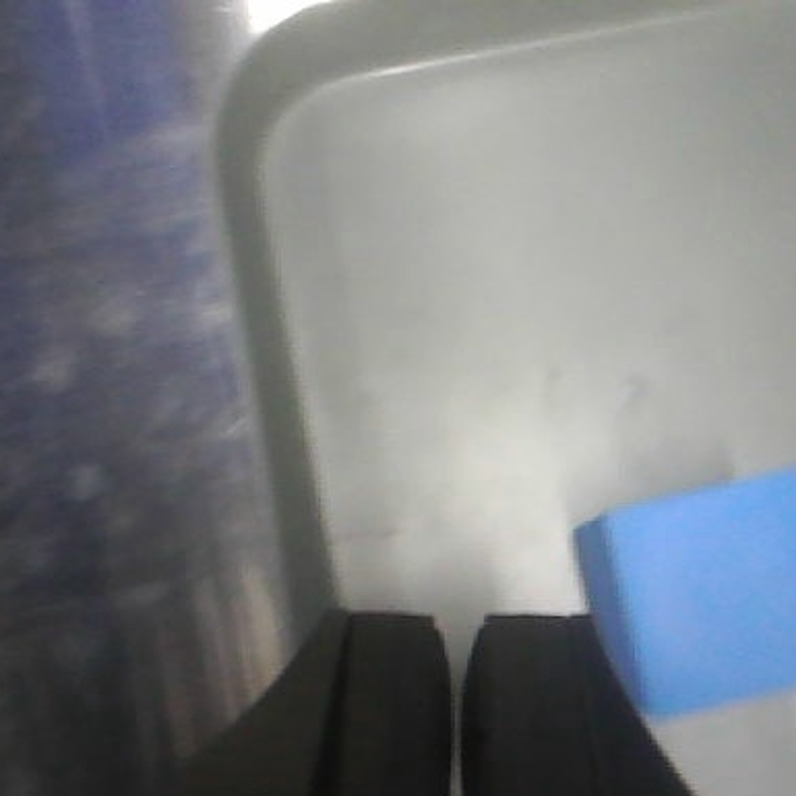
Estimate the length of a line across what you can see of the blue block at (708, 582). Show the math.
Actual span ≈ 3.4 cm
Edge pixels: (686, 492), (739, 701)
Span in pixels = √((739 − 686)² + (701 − 492)²) = 216 px
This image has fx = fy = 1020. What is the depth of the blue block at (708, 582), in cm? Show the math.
Depth = focal length × actual span / span in pixels = 1020 × 3.4 / 216 = 16.1 cm
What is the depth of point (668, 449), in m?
0.210
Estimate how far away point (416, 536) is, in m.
0.203
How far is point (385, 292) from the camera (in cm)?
21.1
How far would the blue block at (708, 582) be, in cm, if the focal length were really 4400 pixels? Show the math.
Depth = focal length × actual span / span in pixels = 4400 × 3.4 / 216 = 69.3 cm
